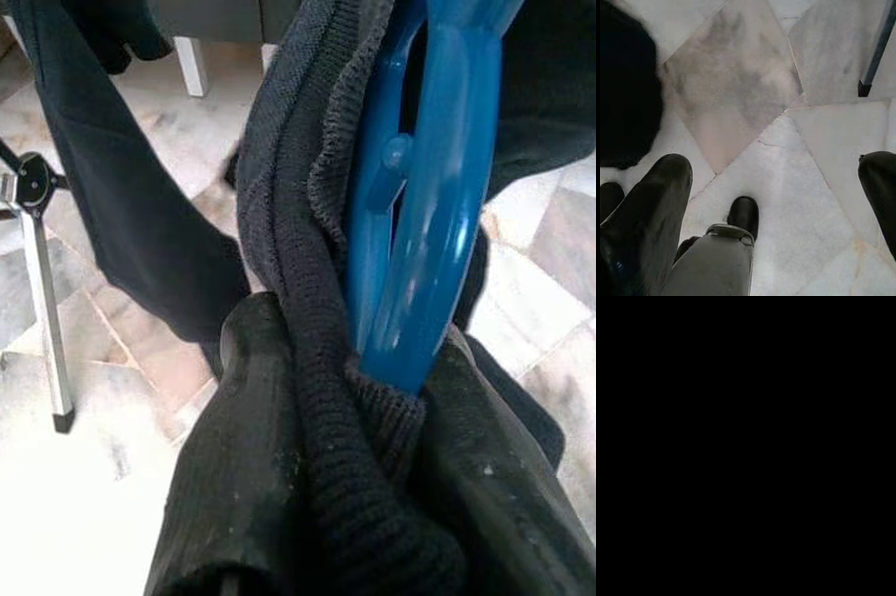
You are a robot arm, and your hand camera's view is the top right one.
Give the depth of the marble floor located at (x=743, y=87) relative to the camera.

about 658 mm

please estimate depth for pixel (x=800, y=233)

about 635 mm

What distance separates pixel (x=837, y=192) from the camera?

about 634 mm

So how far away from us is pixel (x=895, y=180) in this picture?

about 82 mm

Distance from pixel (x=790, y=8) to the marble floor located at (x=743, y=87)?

about 234 mm

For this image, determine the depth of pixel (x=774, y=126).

about 648 mm

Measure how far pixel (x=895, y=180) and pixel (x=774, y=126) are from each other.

about 570 mm

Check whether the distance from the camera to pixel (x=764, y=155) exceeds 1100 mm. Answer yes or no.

no

